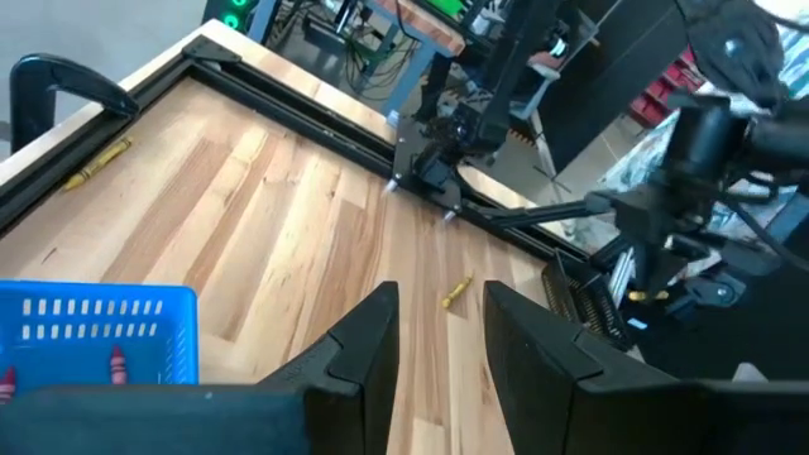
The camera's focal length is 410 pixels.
With columns numbered from the right edge, is the column shift that would bring the yellow crayon near 110,153 to the centre negative or positive?

negative

If you read the photo like a line of English text, does the red crayon near 119,362 come before or after the middle?

before

When laying out callouts, which side of the yellow crayon near 110,153, right or left, is nearer the gripper?

right

